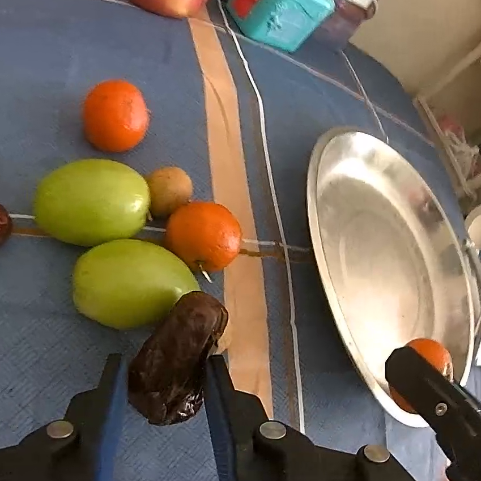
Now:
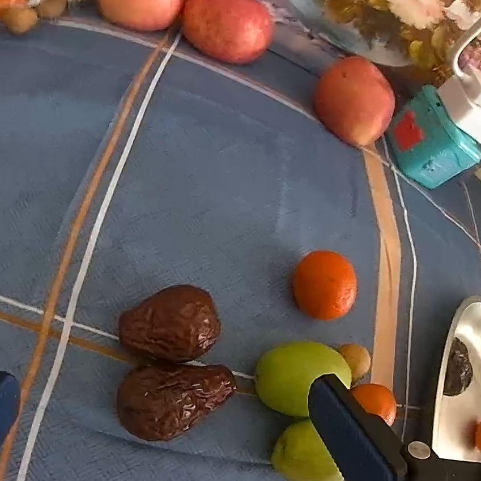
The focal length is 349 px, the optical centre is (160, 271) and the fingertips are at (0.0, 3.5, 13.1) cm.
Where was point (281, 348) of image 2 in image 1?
[53, 173]
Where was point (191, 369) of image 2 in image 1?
out of view
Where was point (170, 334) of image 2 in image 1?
out of view
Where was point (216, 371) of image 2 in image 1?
out of view
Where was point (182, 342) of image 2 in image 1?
out of view
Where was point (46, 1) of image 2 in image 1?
out of view
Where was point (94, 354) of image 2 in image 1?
out of view
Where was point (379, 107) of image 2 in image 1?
out of view
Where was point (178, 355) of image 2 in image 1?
out of view
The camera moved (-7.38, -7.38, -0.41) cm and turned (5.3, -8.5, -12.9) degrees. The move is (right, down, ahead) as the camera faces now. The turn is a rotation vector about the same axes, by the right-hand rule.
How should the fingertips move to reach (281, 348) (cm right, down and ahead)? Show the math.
Same point in image 1: (53, 173)
Lens distortion: too large to triangulate
Estimated depth ≈ 15.6 cm
Right of the camera ≈ 5.7 cm
Down from the camera ≈ 3.7 cm
Offset = (right, down, depth) - fingertips = (5.7, 3.7, 15.6) - (0.0, 3.5, 13.1) = (5.7, 0.2, 2.5) cm
Would the fingertips close on that exact spot? no
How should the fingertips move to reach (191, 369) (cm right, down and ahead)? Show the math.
Same point in image 1: out of view, so can't triangulate
Estimated depth ≈ 14.3 cm
Right of the camera ≈ 1.3 cm
Down from the camera ≈ 4.2 cm
Offset = (right, down, depth) - fingertips = (1.3, 4.2, 14.3) - (0.0, 3.5, 13.1) = (1.3, 0.7, 1.2) cm
Would the fingertips close on that exact spot? maybe
